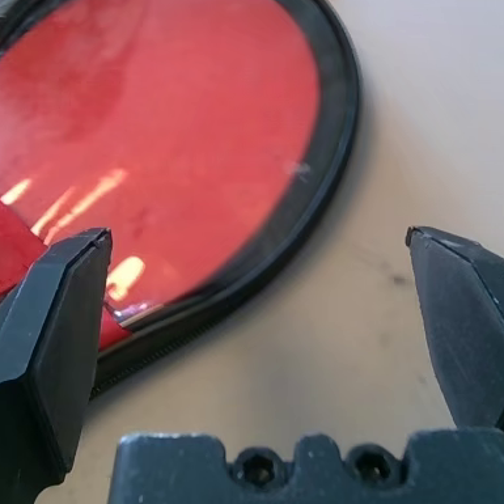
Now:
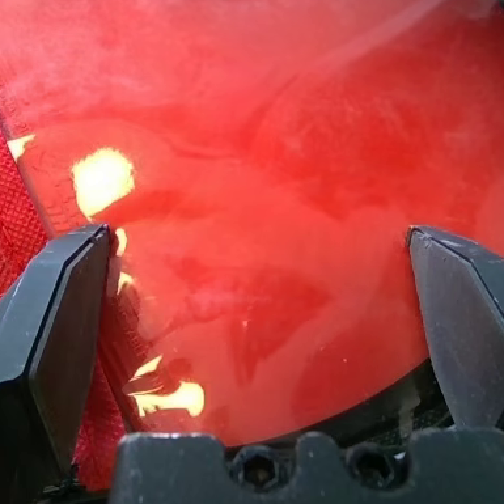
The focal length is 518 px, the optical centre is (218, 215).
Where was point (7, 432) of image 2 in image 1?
on the gripper
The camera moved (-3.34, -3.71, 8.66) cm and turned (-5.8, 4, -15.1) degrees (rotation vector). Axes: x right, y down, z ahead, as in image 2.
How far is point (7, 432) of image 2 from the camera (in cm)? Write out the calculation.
Match in image 1: it moves with the camera, so can't triangulate
Depth: about 7.3 cm
